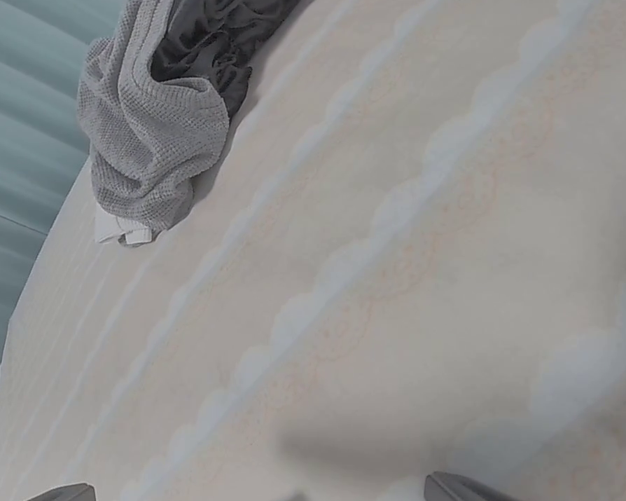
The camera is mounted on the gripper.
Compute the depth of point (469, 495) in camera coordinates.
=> Point (469, 495) lies at roughly 6.9 centimeters from the camera.
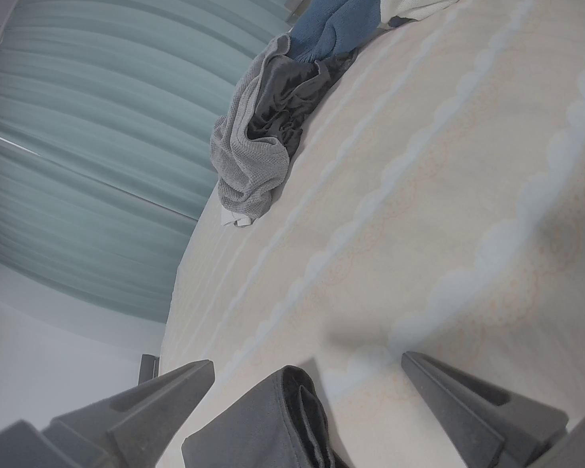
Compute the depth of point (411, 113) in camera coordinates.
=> Point (411, 113) lies at roughly 12.8 centimeters from the camera.
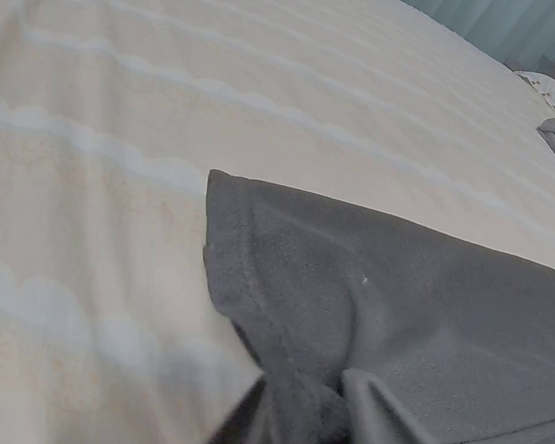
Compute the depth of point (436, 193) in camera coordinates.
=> Point (436, 193) lies at roughly 19.6 centimeters from the camera.
